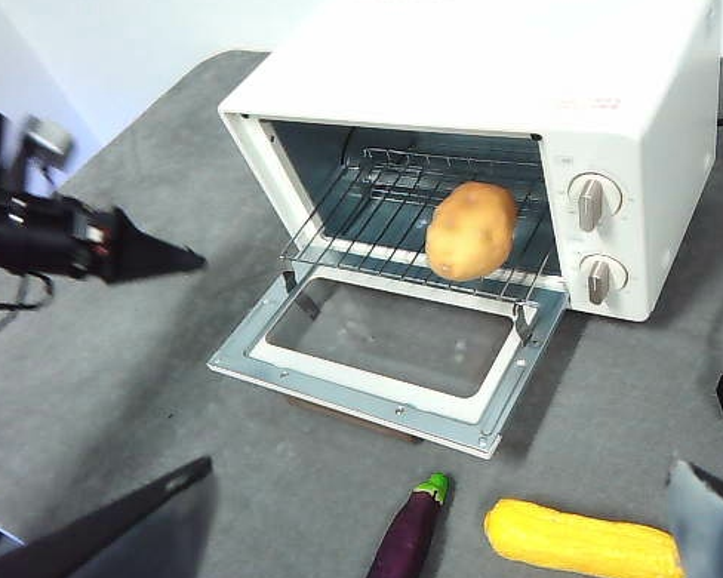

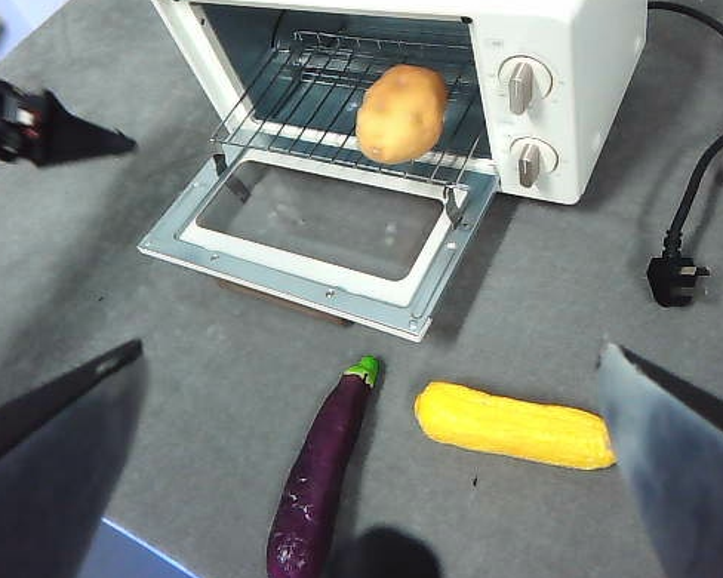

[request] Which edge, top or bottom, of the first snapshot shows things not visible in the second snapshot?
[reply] top
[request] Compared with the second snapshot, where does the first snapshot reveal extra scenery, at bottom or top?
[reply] top
